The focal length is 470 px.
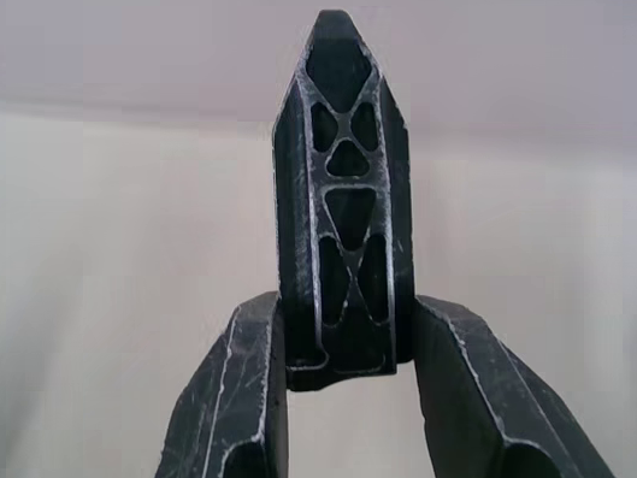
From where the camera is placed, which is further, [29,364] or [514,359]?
[29,364]

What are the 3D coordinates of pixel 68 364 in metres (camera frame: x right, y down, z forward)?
(-0.104, 0.052, 0.193)

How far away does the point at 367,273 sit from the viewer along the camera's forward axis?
88 millimetres

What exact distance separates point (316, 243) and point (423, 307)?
2.3cm

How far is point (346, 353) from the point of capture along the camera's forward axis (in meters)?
0.087

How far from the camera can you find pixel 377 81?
0.093 metres

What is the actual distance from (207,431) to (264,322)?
2.1 centimetres

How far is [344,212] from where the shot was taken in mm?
89

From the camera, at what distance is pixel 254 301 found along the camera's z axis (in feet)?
0.285

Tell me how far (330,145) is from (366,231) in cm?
1.8

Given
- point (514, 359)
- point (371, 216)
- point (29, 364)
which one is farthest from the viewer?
point (29, 364)

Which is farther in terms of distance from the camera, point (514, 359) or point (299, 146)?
point (299, 146)

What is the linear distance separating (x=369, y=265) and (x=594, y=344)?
13.9cm

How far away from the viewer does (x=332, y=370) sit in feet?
0.284

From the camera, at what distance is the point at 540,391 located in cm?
6.5

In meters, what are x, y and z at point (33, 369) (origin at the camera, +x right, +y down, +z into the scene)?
(-0.119, 0.054, 0.193)

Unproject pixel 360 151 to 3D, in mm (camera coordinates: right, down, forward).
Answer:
(8, -17, 91)

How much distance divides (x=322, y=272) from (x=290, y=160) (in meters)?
0.023

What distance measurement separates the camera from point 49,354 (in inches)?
7.69

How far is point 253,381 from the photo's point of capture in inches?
2.56

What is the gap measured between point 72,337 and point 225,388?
0.533ft

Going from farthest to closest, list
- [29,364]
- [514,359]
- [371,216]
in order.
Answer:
[29,364] > [371,216] > [514,359]

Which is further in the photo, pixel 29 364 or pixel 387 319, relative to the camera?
pixel 29 364
